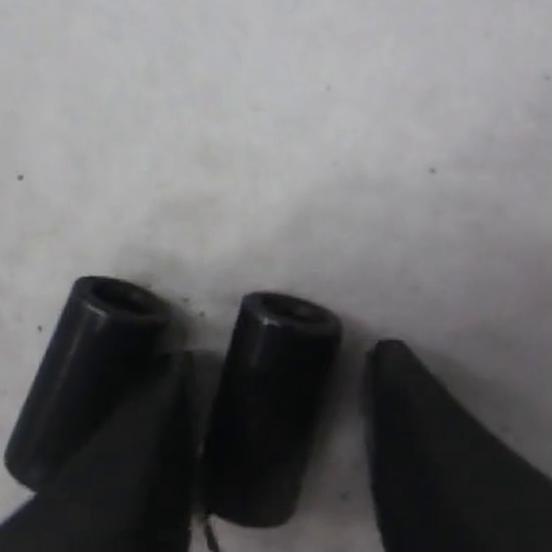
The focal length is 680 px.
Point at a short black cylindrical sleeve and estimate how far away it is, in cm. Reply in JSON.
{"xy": [269, 442], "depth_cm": 11.4}
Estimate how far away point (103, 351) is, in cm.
11.3
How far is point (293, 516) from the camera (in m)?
0.132
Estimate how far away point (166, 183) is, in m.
0.133
